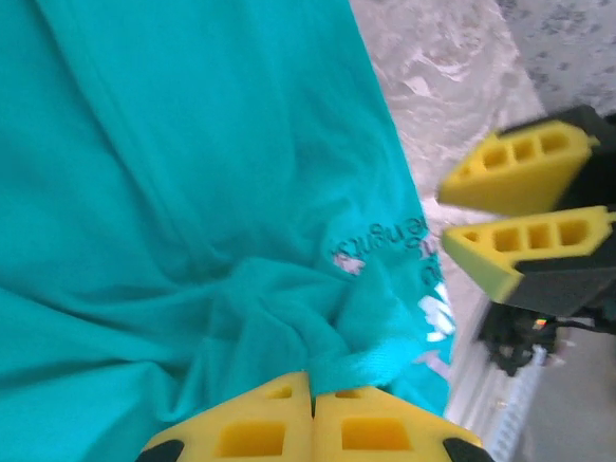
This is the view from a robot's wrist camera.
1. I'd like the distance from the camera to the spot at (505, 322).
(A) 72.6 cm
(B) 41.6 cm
B
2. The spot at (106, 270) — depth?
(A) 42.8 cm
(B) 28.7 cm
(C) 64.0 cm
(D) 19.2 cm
D
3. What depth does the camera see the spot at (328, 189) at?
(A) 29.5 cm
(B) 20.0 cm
A
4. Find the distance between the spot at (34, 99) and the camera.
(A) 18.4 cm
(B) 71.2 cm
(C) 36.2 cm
A
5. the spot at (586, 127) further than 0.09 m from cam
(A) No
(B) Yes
B
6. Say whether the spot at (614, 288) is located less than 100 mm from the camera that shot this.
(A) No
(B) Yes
A
